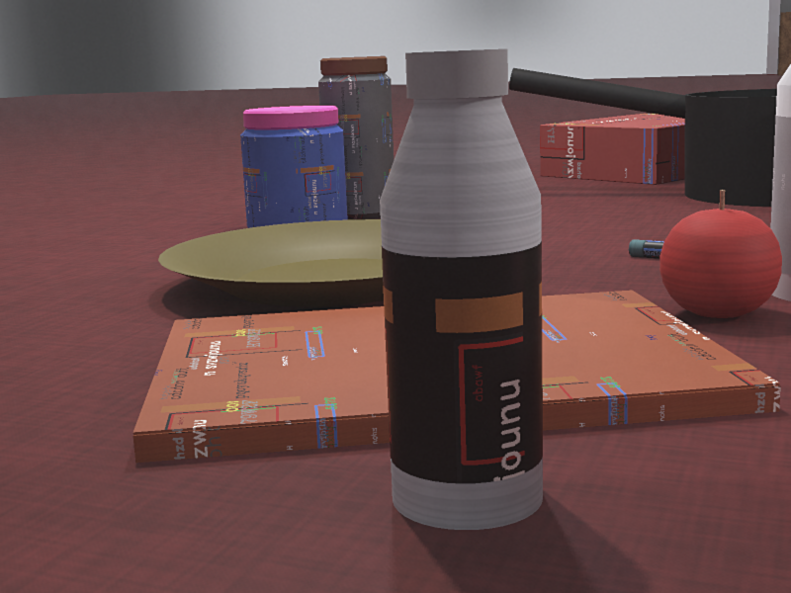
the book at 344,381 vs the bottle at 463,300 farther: the book
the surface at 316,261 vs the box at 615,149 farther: the box at 615,149
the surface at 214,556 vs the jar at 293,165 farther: the jar at 293,165
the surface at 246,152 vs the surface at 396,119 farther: the surface at 396,119
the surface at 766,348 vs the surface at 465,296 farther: the surface at 766,348
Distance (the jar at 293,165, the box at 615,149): 429 mm
